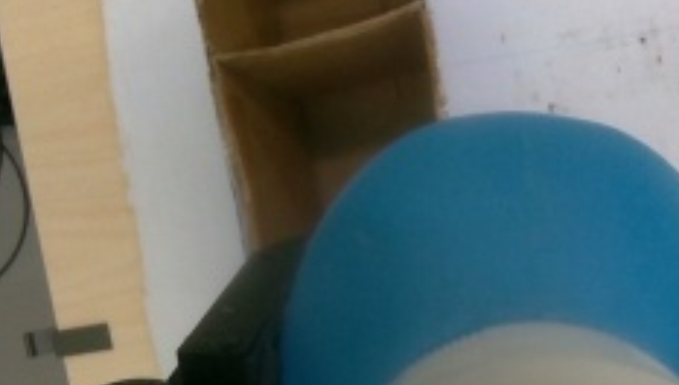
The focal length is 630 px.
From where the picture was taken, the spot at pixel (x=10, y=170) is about 124.1 cm away.
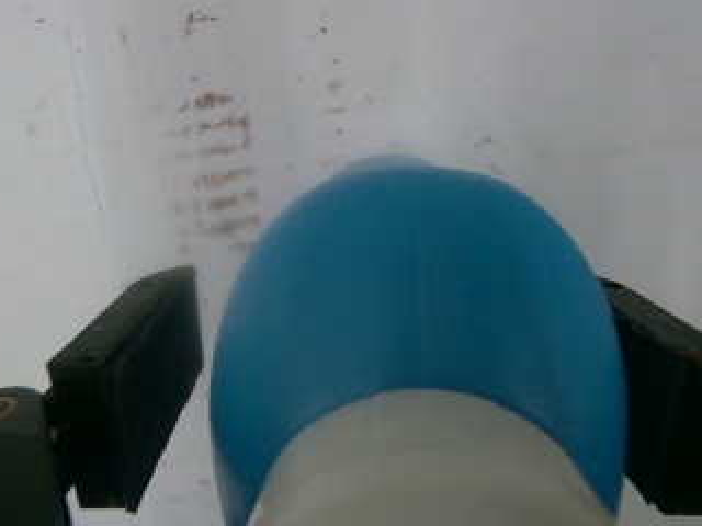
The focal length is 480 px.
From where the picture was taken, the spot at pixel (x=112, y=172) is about 19.4 cm away.
